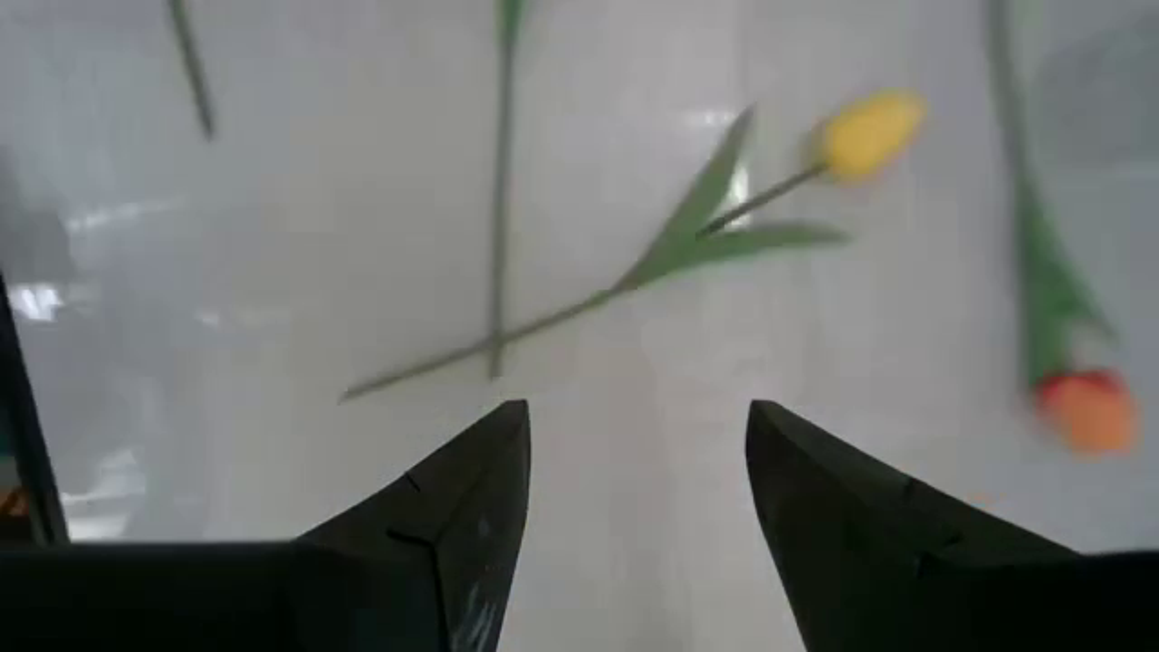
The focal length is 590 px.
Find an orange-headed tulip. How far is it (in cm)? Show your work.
Pixel: (1087, 410)
Edges: (1083, 372), (1090, 454)
Size in the image = √((1090 - 1083)² + (454 - 372)²) = 82 px
True size ≈ 4.5 cm
Depth = focal length × true size / size in the image = 590 × 4.5 / 82 = 32.4 cm
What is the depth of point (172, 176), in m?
0.322
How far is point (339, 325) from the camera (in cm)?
33.0
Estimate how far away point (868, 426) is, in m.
0.326
